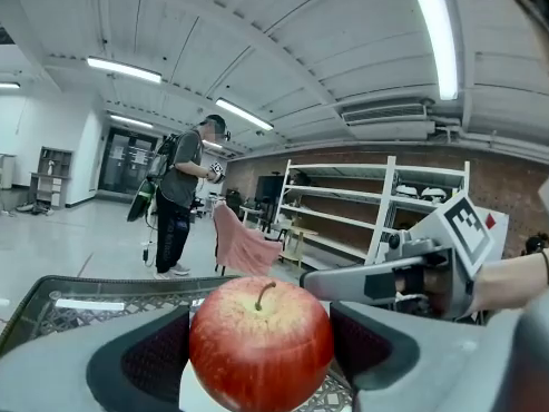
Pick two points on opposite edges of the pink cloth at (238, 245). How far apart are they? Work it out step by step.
Real span ~ 66.9 cm
Edge pixels: (216, 230), (270, 267)
Span in pixels = sqrt((270 - 216)**2 + (267 - 230)**2) = 65 px
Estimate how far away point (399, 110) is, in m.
1.767
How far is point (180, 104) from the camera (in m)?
3.394
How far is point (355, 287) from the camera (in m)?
0.117
